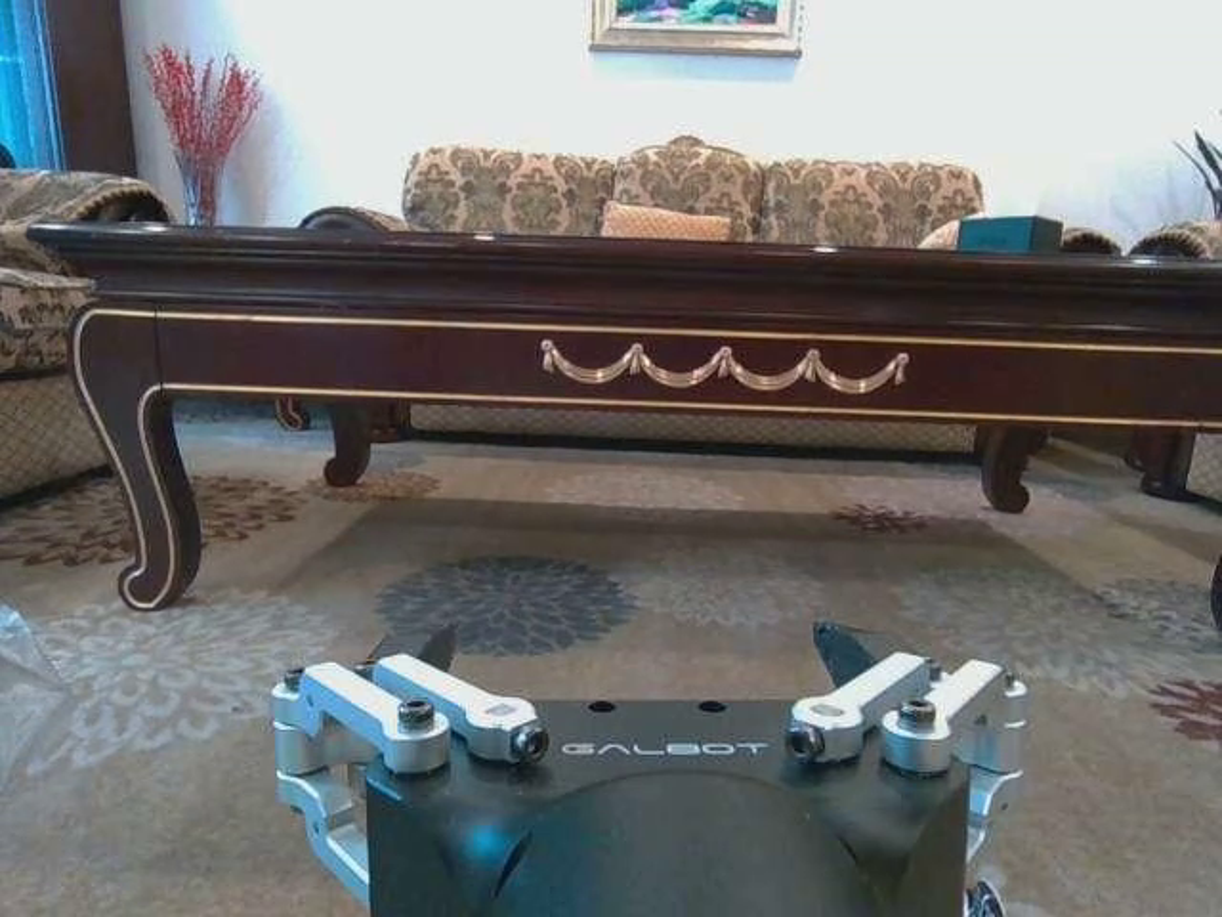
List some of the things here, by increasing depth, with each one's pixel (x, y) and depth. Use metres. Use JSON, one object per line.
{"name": "dark wooden coffee table", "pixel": [1018, 348], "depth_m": 0.923}
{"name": "teal box", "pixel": [1007, 234], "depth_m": 1.217}
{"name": "patterned armchair", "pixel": [1175, 465], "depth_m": 1.836}
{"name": "beige cushion", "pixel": [619, 218], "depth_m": 2.620}
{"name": "beige cushion", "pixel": [804, 201], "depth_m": 2.626}
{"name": "beige cushion", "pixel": [686, 174], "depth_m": 2.666}
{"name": "floral patterned sofa", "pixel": [451, 188], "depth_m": 2.676}
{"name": "beige cushion", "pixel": [453, 188], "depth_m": 2.676}
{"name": "glass vase", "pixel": [201, 178], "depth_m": 2.834}
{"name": "red dried flower", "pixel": [207, 111], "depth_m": 2.835}

